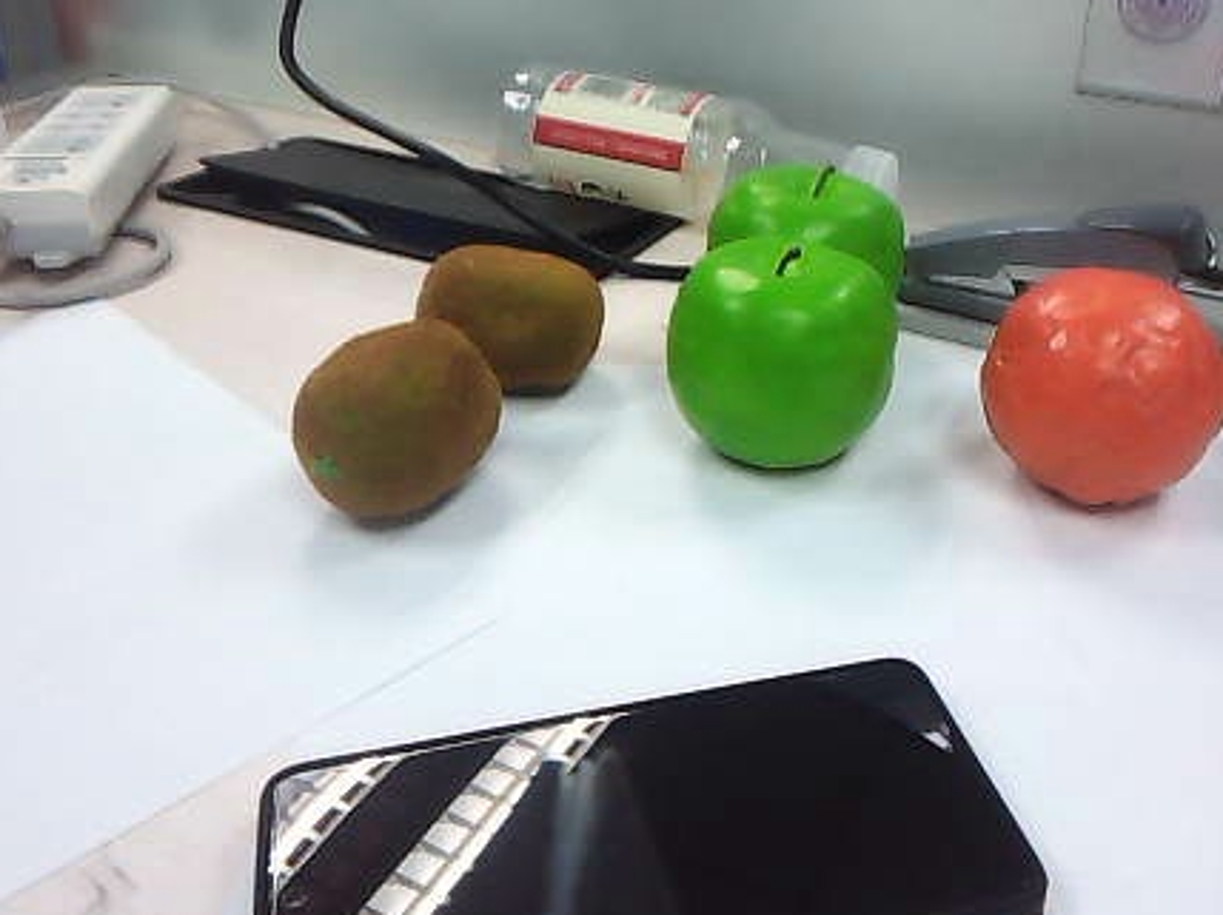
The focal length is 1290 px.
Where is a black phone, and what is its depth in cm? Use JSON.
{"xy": [654, 830], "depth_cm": 29.4}
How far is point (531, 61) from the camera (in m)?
0.728
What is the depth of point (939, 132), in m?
0.626
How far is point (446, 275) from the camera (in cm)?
48.5
